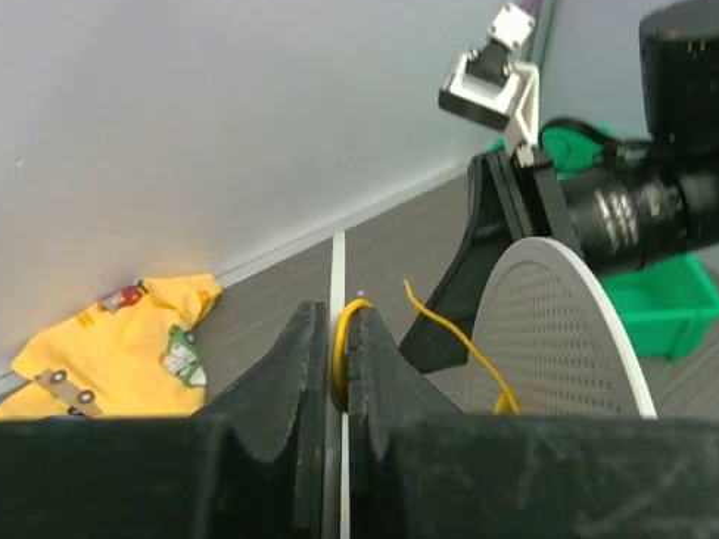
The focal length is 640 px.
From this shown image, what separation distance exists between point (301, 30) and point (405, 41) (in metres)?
0.161

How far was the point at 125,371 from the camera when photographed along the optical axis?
67.8cm

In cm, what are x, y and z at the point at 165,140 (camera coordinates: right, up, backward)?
(-20.6, 13.7, -66.4)

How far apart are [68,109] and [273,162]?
25.3 centimetres

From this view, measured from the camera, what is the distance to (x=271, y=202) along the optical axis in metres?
0.807

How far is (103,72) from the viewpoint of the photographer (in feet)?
1.914

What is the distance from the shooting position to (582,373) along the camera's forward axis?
0.155m

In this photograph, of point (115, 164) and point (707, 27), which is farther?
point (115, 164)

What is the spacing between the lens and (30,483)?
0.103 feet

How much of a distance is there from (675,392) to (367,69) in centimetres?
50.8

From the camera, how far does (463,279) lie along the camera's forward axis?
33.0 cm

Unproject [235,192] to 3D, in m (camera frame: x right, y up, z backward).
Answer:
(-0.150, 0.094, -0.761)

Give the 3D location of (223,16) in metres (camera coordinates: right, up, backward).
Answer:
(-0.137, 0.254, -0.624)

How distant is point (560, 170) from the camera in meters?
0.939

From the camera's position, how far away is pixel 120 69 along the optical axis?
1.943ft

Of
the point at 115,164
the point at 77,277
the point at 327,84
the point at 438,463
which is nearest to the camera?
the point at 438,463

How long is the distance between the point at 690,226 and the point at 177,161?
53.0 centimetres

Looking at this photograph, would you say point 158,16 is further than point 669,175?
Yes

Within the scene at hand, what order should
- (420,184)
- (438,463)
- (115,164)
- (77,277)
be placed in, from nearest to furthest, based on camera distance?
(438,463), (115,164), (77,277), (420,184)

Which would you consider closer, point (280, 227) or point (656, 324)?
point (656, 324)

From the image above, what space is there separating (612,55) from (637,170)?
0.629 meters

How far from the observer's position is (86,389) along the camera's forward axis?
66.8cm

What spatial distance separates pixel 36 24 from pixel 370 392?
22.18 inches
